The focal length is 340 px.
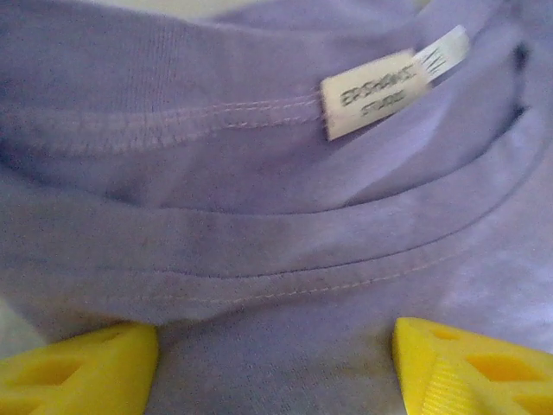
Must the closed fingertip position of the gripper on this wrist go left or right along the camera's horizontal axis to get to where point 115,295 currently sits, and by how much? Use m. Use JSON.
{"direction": "left", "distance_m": 0.037}

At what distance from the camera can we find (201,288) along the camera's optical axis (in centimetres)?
8.6

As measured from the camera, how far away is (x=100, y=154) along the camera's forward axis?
81 millimetres

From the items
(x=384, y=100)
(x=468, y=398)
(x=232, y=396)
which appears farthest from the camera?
(x=384, y=100)

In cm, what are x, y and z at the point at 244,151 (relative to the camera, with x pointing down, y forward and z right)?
(-1.6, 9.5, -0.7)

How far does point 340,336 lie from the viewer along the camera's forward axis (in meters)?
0.093

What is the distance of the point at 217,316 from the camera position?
0.289 feet

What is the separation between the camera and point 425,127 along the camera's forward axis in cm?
10.6

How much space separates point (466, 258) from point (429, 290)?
1.8cm

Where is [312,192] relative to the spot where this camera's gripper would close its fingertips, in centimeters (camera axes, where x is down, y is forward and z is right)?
(-4.0, 0.5, 1.1)

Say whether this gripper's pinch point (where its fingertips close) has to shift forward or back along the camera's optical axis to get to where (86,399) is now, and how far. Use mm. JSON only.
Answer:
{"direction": "back", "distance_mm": 32}

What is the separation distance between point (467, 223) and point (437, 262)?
17 mm

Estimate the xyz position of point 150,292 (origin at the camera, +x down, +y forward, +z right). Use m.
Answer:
(0.020, 0.082, -0.029)

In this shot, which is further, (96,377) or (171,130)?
(171,130)

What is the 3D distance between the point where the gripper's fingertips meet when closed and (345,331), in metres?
0.020

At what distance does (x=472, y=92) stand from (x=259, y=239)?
0.088m

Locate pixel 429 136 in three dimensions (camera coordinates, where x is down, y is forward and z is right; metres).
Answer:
(-0.023, 0.106, 0.049)

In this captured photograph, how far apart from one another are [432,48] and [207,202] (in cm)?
8.9

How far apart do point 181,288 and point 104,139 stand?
0.132ft

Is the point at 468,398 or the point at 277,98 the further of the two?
the point at 277,98

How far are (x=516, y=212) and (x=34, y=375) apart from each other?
14.1cm

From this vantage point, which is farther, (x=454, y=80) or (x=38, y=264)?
(x=454, y=80)

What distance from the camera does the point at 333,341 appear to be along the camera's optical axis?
9.2 cm

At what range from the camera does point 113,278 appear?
3.12 inches

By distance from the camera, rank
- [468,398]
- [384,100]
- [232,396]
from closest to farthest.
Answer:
[468,398] < [232,396] < [384,100]

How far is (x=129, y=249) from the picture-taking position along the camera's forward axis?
0.267 ft

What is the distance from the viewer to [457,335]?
78 millimetres
